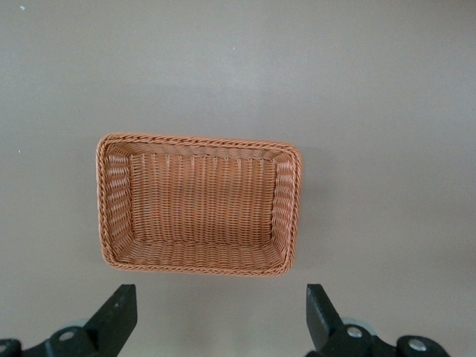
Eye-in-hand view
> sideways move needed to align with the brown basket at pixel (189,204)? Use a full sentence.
To be in line with the brown basket at pixel (189,204), the fingertips should slide 8.6 centimeters to the left.
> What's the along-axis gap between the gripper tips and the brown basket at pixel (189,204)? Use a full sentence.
Counting only the direction the gripper points, the brown basket at pixel (189,204) is ahead of the jaw tips by 37.9 centimeters.
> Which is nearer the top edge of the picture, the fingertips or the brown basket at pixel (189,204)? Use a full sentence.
The brown basket at pixel (189,204) is nearer the top of the picture than the fingertips.
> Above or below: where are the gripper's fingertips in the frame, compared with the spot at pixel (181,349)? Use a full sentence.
In the frame, the gripper's fingertips are above the spot at pixel (181,349).
